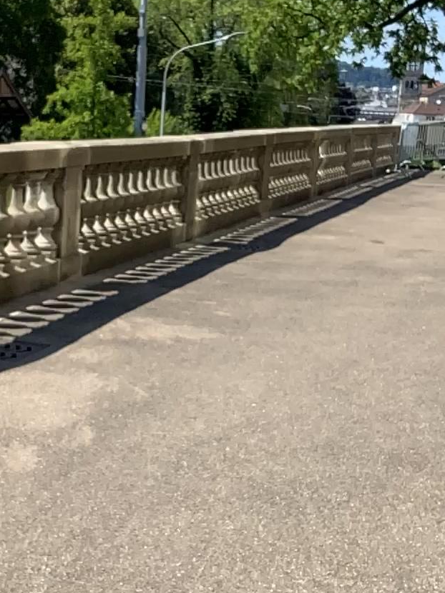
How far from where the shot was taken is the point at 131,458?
4.66 m

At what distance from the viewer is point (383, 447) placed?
4.92 meters

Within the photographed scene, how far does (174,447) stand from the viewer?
484 centimetres

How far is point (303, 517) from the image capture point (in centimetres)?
412

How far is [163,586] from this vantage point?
350 cm
